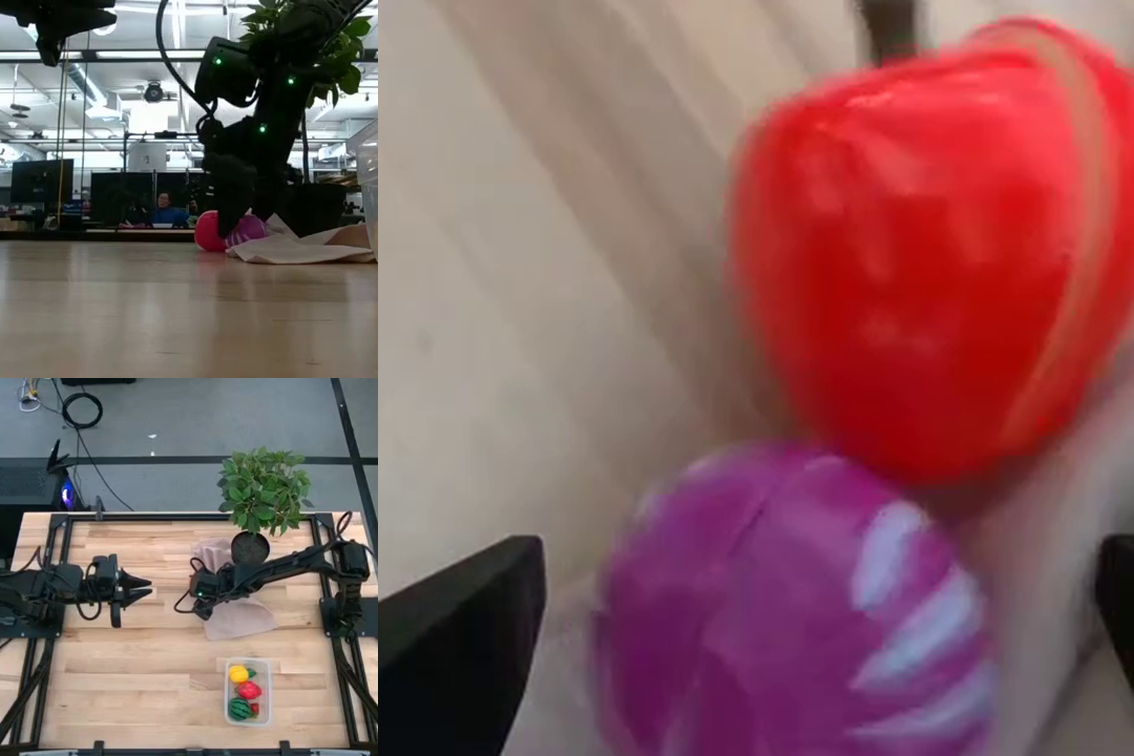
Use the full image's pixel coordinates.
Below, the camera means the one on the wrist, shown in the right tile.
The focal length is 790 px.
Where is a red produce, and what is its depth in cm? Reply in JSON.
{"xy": [948, 234], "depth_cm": 9.1}
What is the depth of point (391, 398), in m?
0.130
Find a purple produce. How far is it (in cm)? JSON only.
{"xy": [779, 645], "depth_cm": 8.6}
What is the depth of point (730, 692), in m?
0.087
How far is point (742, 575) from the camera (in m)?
0.088
